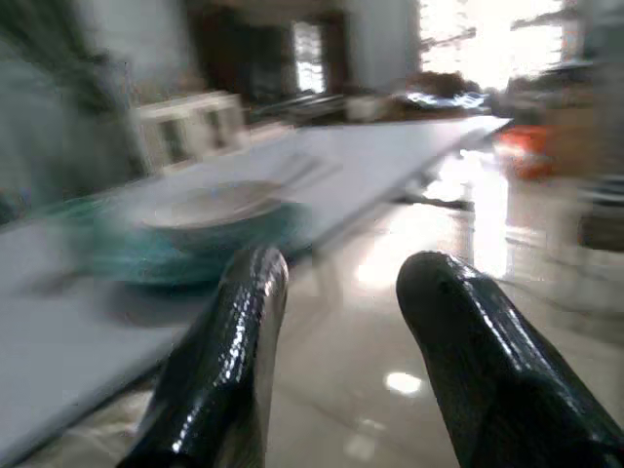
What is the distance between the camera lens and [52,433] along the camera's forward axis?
256 millimetres

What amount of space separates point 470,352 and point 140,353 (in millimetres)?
291

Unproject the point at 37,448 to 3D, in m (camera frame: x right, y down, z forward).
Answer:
(-0.173, 0.135, 0.251)

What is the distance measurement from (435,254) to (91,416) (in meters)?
0.282

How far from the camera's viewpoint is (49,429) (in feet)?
0.837

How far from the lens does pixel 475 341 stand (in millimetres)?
67

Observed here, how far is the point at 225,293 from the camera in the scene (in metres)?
0.072

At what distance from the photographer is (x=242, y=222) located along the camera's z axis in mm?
388

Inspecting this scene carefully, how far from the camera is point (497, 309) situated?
0.069 meters

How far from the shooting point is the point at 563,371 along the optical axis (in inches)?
2.33

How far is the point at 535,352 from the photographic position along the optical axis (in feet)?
0.201

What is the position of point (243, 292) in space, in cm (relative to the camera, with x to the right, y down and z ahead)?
(-1.2, 1.1, 7.2)

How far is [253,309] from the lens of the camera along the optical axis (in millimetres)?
69

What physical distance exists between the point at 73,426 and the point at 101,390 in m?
0.026

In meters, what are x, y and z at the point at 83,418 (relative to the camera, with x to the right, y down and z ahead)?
(-0.155, 0.126, 0.269)
